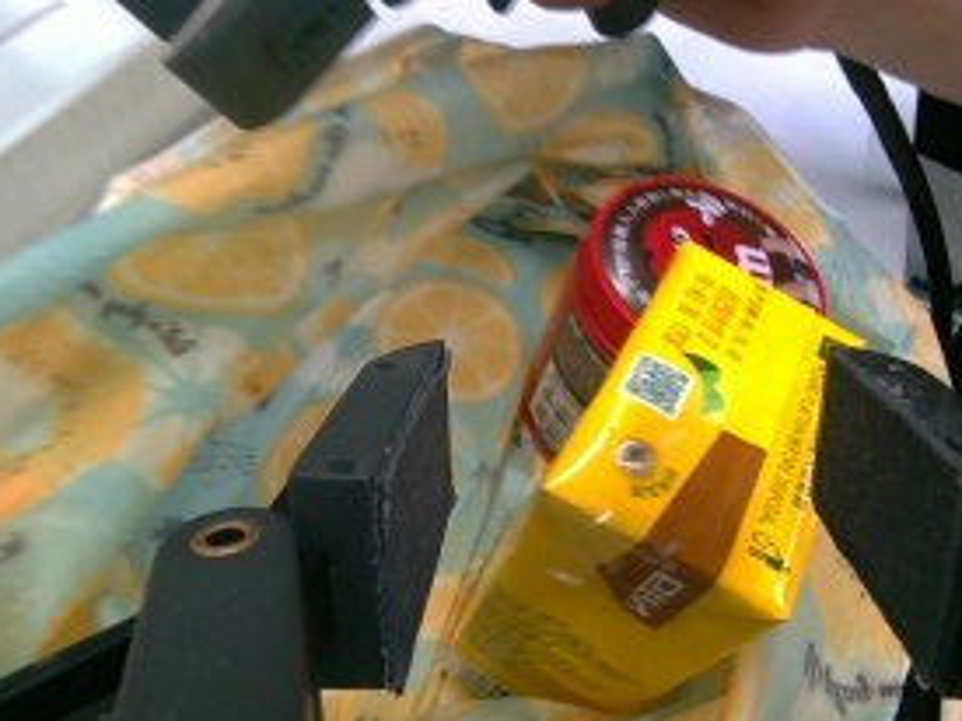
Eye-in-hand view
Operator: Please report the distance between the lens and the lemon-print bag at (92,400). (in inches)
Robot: 6 inches
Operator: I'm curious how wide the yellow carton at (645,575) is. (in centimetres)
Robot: 4 centimetres
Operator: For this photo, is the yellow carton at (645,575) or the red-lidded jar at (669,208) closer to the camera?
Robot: the yellow carton
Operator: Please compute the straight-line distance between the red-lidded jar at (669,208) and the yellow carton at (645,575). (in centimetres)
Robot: 12 centimetres
